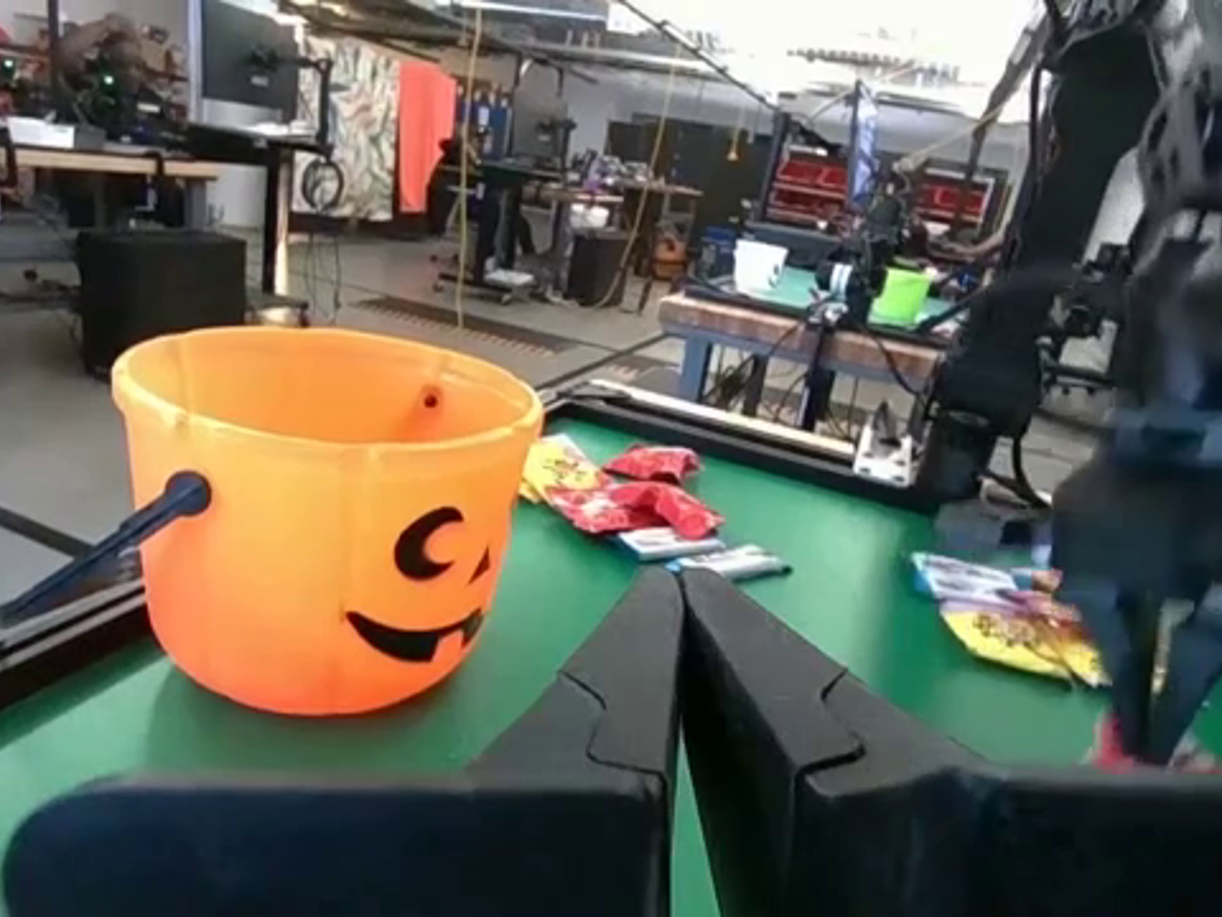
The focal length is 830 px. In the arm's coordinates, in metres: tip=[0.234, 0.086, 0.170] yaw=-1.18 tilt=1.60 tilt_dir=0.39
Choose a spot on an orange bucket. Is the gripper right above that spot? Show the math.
Orange bucket: at (309, 546)
Going straight down, the gripper lands: below the image
Offset right in the image: about -0.106 m
Offset up in the image: about 0.171 m
Image right, in the arm's axes = (cos(yaw), sin(yaw)) = (cos(-1.18), sin(-1.18)) = (0.381, -0.925)
Image up, in the arm's axes = (-sin(yaw), cos(yaw)) = (0.925, 0.381)
Move = offset right * image right + offset up * image up = -0.106 * (0.381, -0.925) + 0.171 * (0.925, 0.381) = (0.118, 0.163) m
Goal = tip + move = (0.234, 0.086) + (0.118, 0.163) = (0.352, 0.249) m
Length of the move = sqrt(0.118^2 + 0.163^2) = 0.201 m
Lined up (within 0.02 m)? 0.201 >= 0.02, so no
